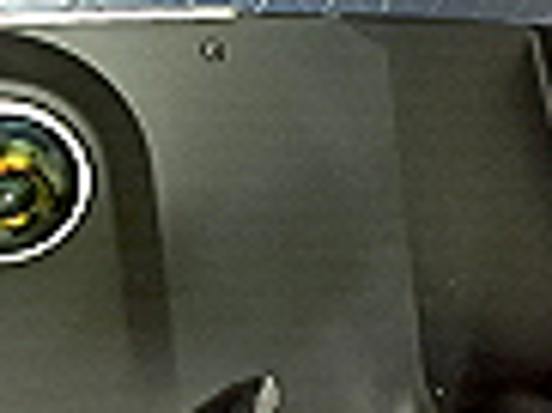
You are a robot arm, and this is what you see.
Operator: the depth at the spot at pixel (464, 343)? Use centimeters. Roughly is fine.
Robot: 32 centimeters.
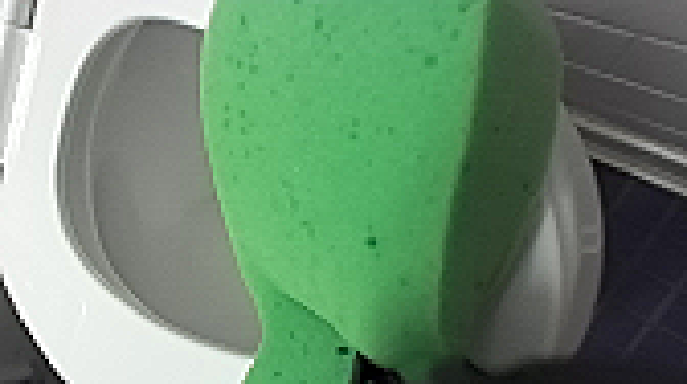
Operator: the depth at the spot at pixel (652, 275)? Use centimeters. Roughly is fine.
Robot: 46 centimeters.
